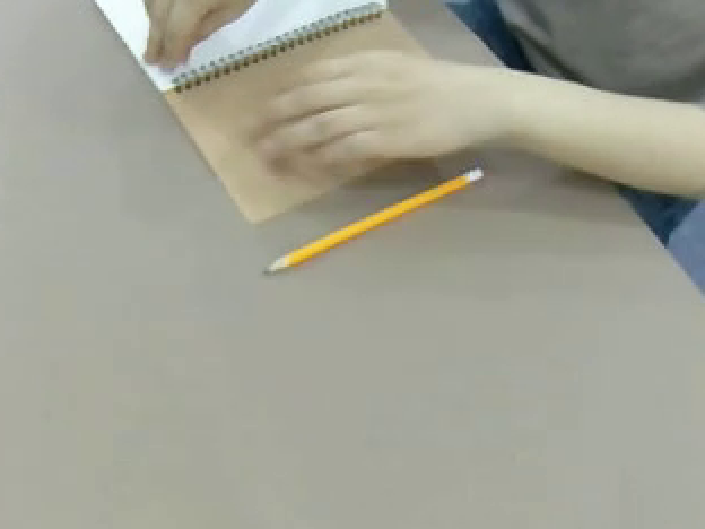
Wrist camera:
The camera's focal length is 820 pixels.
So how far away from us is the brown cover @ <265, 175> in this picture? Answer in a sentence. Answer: I'd say 58.5 centimetres.
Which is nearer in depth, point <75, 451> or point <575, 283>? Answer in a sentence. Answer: That's point <75, 451>.
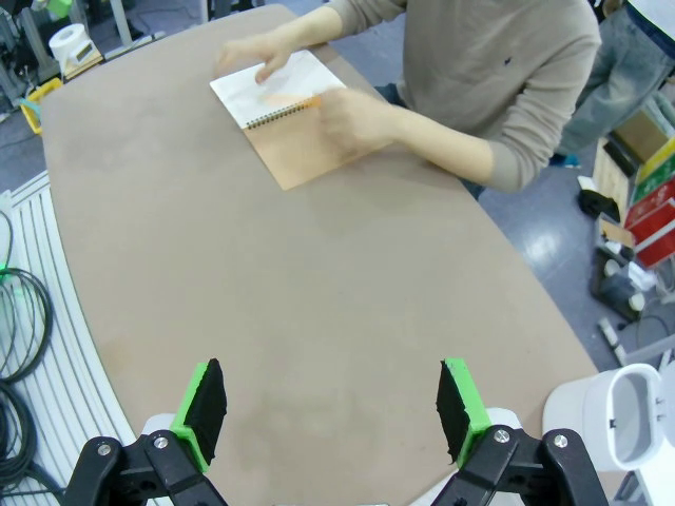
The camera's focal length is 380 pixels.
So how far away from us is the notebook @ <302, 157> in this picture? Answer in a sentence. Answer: I'd say 58.0 centimetres.
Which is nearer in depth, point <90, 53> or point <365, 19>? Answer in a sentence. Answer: That's point <365, 19>.
